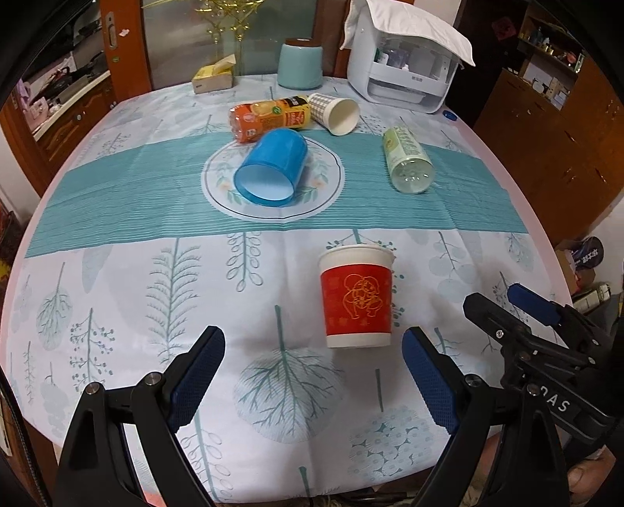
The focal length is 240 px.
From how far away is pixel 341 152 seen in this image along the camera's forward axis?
36.3cm

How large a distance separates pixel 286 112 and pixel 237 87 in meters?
0.31

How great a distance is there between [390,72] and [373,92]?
0.07 meters

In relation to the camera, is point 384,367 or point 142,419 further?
point 384,367

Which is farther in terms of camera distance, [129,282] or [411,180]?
[411,180]

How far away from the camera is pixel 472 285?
26.2cm

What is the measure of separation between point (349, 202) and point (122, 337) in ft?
1.02

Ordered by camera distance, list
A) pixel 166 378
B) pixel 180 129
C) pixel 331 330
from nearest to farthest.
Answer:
pixel 166 378
pixel 331 330
pixel 180 129

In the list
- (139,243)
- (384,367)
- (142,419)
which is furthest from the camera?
(139,243)

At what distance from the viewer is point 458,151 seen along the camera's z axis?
45.1cm

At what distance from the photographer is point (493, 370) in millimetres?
202

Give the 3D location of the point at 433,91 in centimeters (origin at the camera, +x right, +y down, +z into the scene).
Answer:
(31.0, -42.1, 45.9)

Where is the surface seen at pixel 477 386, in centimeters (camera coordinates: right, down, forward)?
(6.0, 4.7, 6.2)

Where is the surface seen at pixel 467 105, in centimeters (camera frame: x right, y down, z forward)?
(145.9, -141.4, 159.7)

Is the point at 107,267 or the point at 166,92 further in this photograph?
the point at 166,92

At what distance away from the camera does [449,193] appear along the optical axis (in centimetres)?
35.2

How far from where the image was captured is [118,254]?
22.5 centimetres

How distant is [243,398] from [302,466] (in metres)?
0.08

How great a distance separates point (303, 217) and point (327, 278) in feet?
0.36

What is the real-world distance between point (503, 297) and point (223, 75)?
0.73 metres

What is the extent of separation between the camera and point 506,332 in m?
0.10

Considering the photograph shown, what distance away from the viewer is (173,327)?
195mm

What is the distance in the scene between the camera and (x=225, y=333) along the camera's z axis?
0.20 meters
